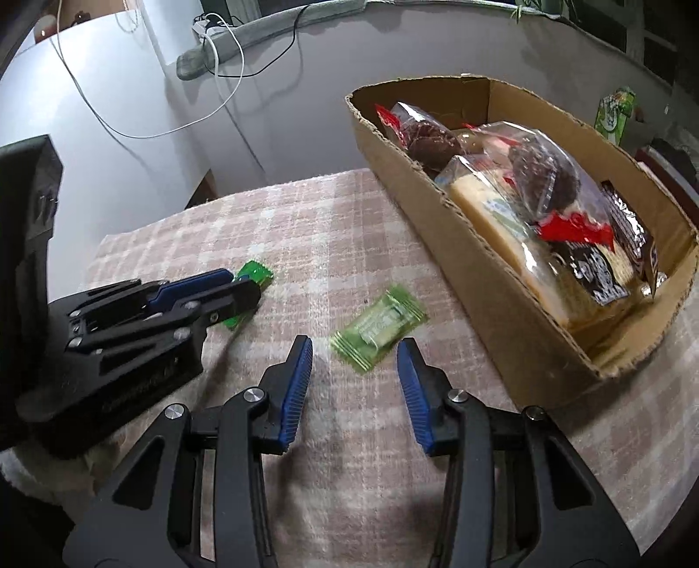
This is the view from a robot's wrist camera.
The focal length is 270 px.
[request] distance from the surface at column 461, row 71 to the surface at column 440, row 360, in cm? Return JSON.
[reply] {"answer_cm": 59.2}
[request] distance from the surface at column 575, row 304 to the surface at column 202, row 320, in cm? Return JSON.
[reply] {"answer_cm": 15.1}
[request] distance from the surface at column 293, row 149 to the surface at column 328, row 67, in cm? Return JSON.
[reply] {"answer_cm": 21.7}
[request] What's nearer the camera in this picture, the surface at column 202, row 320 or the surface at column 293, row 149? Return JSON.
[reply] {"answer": "surface at column 202, row 320"}
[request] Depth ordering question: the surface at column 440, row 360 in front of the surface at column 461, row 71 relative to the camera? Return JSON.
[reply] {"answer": true}
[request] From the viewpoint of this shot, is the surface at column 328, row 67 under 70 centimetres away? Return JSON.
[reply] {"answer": true}
